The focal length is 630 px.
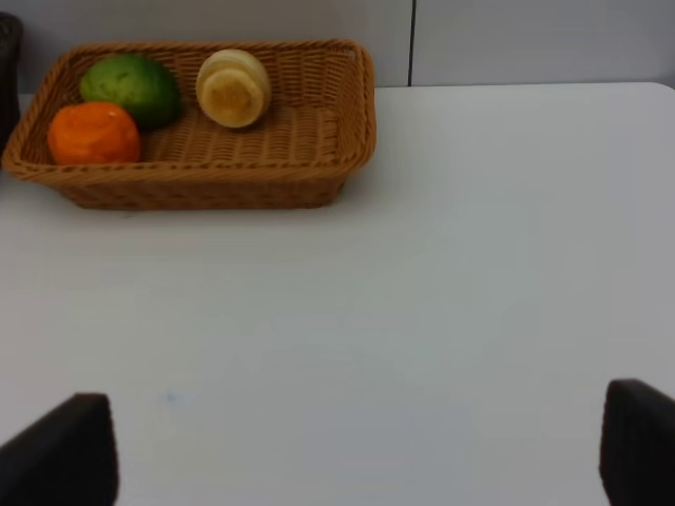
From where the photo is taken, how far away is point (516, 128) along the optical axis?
2.050 feet

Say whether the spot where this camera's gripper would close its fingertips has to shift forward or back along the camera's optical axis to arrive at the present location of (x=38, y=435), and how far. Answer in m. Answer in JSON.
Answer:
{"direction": "back", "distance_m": 0.021}

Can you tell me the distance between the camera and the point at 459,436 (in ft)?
1.327

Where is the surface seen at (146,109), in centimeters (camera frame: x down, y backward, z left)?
(-13.5, -58.1, 17.2)

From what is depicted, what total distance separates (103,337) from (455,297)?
262 mm

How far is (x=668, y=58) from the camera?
2.163 ft

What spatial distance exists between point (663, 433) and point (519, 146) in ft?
1.769

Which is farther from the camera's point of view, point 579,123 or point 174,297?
point 579,123

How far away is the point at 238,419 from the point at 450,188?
0.279 metres

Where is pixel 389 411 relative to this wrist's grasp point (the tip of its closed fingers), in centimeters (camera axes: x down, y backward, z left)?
(7.1, -29.9, -3.1)

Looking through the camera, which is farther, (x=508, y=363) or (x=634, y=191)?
(x=634, y=191)

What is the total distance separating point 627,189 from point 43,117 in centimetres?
51.6

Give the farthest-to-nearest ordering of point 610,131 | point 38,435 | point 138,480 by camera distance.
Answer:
1. point 610,131
2. point 138,480
3. point 38,435

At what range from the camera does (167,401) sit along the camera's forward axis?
43.0 centimetres

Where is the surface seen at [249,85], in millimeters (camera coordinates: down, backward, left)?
(-154, -574, 78)

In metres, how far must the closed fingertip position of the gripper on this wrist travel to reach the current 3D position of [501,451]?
0.308

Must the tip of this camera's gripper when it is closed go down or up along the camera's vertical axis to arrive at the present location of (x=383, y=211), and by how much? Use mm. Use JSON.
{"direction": "up", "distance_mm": 71}

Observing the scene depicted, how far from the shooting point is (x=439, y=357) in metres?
0.446

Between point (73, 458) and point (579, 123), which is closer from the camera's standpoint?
point (73, 458)

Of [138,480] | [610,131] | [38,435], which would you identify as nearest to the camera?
[38,435]

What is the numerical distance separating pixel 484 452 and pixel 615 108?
0.410 metres

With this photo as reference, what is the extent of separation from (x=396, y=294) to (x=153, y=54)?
1.136 feet

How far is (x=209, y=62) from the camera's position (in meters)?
0.577

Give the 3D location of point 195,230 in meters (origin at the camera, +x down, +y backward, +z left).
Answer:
(-0.023, -0.541, 0.119)

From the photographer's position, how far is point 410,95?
0.670 m

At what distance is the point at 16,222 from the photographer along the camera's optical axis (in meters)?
0.555

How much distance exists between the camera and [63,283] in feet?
1.658
